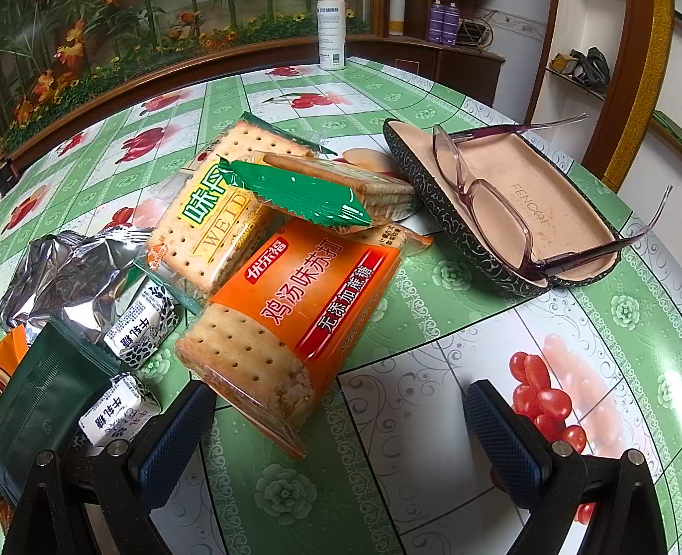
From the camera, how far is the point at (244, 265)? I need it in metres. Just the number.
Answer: 0.127
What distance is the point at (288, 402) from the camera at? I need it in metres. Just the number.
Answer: 0.093
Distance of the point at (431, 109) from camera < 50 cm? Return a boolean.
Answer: True
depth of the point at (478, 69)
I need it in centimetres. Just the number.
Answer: 106.1
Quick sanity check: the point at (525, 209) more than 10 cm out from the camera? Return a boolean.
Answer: True
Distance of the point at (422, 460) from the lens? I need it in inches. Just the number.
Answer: 3.7
